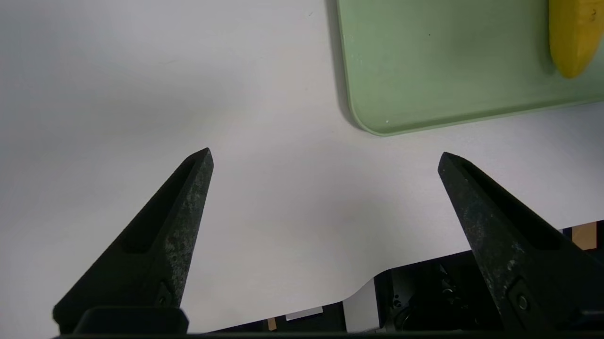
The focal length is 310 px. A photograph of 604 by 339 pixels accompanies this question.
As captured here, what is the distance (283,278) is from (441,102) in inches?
9.18

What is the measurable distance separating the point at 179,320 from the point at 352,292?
0.934 ft

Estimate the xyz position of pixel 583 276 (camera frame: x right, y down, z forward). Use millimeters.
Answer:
(64, 24, 68)

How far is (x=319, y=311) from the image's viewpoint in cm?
43.7

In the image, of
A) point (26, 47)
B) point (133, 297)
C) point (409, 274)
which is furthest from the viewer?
point (409, 274)

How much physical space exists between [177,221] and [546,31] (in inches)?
15.00

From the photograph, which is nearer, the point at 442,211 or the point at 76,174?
the point at 76,174

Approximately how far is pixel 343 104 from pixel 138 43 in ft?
0.602

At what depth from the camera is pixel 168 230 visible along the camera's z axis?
0.082 metres

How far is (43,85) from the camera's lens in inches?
9.71

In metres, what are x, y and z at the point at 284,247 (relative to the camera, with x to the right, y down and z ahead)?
(-0.017, 0.074, 0.299)

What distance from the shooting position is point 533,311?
0.241 feet

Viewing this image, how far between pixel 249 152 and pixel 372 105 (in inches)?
4.82

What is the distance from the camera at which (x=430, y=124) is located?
0.976 feet

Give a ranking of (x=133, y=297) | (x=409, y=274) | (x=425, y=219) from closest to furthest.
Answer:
(x=133, y=297), (x=425, y=219), (x=409, y=274)

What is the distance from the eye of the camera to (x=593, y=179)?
33.7cm

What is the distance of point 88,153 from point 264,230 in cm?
16.8

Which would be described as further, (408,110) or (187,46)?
(408,110)

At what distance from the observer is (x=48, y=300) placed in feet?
0.900

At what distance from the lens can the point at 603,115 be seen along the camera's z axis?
0.325 metres

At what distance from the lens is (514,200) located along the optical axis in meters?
0.091

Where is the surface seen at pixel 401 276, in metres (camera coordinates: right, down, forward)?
(0.142, 0.148, 0.430)

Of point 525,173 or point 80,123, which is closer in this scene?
point 80,123
